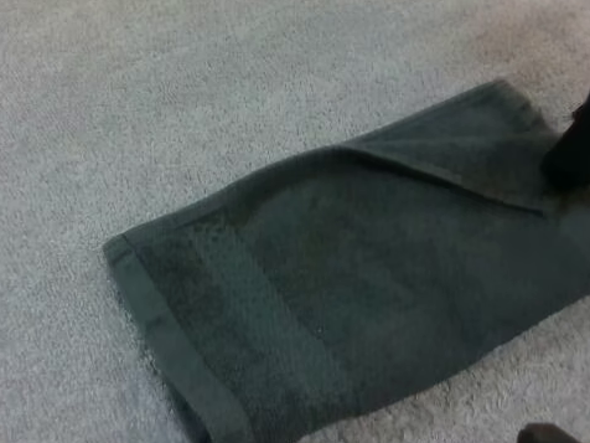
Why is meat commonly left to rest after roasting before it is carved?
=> Resting helps the meat retain more of its juices when it is carved.
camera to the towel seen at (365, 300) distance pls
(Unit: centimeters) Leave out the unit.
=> 40.1
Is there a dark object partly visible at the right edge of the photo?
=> Yes, there is.
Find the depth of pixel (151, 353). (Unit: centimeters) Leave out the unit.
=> 36.1
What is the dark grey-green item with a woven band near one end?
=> It appears to be a cloth towel.
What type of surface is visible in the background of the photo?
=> A light, carpet-like surface
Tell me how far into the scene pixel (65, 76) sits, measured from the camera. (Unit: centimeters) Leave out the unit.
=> 43.4
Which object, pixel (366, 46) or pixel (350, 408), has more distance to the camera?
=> pixel (366, 46)
